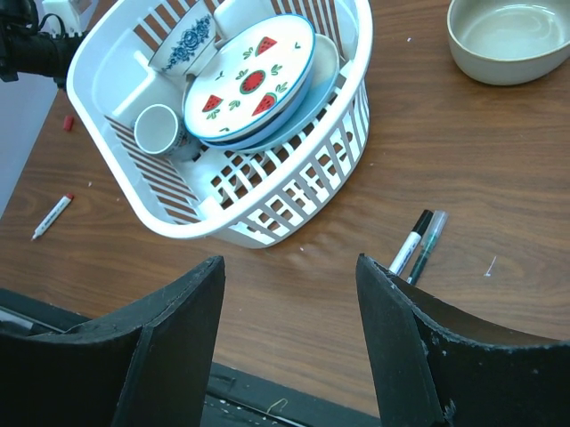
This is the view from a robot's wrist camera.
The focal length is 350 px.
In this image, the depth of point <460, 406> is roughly 6 cm.
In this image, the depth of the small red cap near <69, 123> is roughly 71 cm.
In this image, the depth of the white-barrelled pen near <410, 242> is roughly 39 cm.
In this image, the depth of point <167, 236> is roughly 32 cm.
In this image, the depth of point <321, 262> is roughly 43 cm.
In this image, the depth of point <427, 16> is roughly 48 cm.
